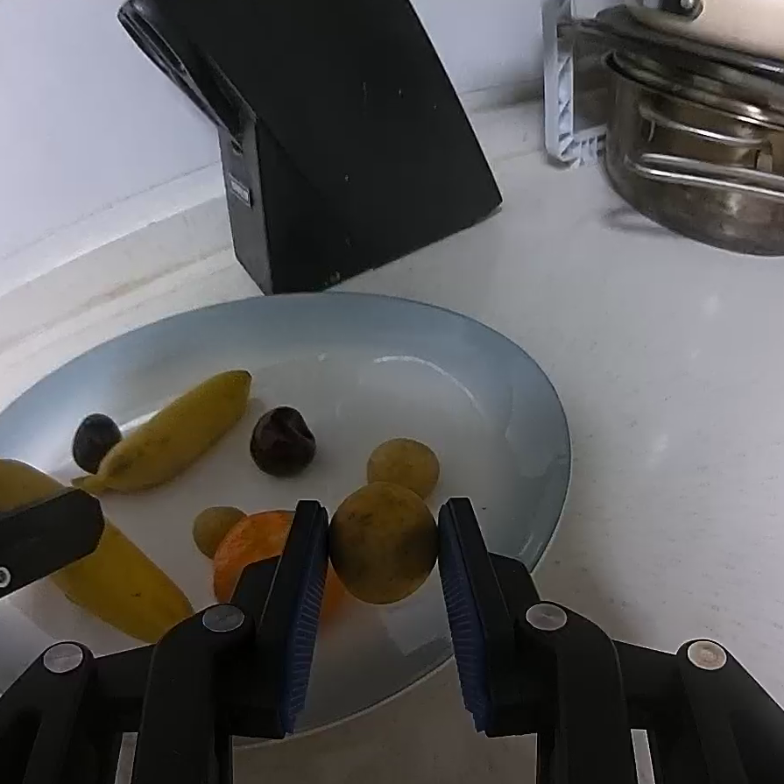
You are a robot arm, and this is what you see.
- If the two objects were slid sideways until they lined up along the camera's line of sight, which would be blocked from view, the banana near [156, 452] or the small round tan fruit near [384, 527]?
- the banana
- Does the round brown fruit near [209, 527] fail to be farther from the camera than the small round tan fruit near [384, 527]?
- no
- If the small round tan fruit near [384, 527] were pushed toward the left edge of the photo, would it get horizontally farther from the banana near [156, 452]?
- no
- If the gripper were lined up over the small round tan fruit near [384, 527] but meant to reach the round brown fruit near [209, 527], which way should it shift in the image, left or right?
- left
